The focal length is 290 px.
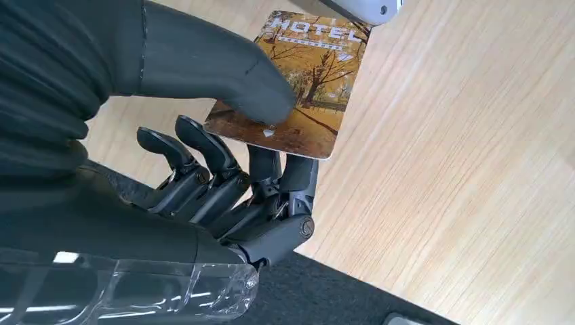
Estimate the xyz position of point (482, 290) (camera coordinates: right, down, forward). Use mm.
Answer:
(218, 142, 326)

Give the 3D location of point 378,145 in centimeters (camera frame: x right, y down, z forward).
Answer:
(7.3, -1.5, 23.7)

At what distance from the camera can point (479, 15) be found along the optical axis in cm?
22.3

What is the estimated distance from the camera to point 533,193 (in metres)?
0.298

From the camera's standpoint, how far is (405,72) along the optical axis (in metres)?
0.222

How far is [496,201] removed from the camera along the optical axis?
0.949 ft

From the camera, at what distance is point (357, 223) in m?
0.257

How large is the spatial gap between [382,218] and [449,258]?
0.101 m

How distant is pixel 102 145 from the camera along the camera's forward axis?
0.213m

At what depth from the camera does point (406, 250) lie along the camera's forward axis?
281mm

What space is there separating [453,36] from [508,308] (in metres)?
0.324

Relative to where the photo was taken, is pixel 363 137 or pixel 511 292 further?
pixel 511 292

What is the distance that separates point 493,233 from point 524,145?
0.095 m

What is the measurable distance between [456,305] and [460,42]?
274 millimetres

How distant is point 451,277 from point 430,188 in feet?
0.380

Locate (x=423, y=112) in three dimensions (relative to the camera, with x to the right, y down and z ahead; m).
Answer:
(0.110, -0.043, 0.237)

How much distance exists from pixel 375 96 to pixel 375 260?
0.500 feet

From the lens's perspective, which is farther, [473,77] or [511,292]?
[511,292]

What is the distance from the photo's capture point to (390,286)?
29.1 centimetres

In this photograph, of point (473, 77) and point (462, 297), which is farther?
point (462, 297)

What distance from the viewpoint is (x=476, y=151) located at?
10.40 inches
